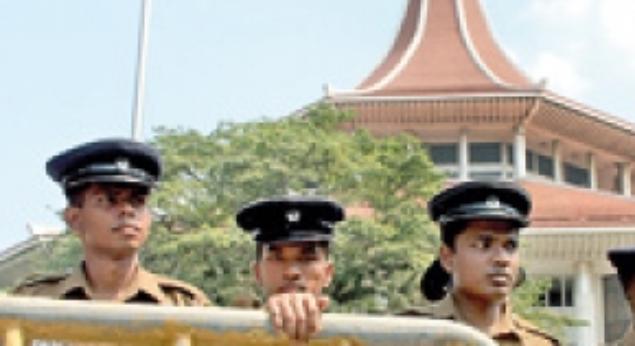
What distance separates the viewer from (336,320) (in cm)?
214

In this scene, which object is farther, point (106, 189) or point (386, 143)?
point (386, 143)

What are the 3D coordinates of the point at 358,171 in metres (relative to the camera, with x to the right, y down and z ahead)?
(0.47, -0.01, 13.26)

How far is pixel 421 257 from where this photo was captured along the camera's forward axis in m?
12.4

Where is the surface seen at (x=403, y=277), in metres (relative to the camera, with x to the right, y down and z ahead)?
(0.92, 1.11, 12.10)

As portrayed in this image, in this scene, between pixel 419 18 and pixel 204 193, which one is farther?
pixel 419 18

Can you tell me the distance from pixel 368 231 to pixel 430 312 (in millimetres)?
9176

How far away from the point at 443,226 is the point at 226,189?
9.90 meters

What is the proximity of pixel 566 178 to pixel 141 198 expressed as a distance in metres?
23.6

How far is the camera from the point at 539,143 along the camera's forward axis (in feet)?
81.9

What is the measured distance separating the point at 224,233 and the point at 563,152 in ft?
50.4

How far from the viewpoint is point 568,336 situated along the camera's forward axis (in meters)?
20.0

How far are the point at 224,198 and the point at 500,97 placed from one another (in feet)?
37.8

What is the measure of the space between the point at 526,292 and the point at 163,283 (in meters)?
11.5

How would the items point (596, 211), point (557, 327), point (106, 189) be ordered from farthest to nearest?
point (596, 211) → point (557, 327) → point (106, 189)

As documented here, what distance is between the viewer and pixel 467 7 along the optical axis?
3095 centimetres

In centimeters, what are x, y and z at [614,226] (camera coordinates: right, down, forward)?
(501, 90, 1904)

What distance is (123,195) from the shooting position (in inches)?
112

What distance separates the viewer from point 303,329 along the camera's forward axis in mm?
2117

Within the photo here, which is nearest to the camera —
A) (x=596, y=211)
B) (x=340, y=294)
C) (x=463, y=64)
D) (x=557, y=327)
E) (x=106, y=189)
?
(x=106, y=189)

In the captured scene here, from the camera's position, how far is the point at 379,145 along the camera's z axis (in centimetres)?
1383

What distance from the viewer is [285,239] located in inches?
121

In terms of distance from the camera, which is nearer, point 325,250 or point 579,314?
point 325,250
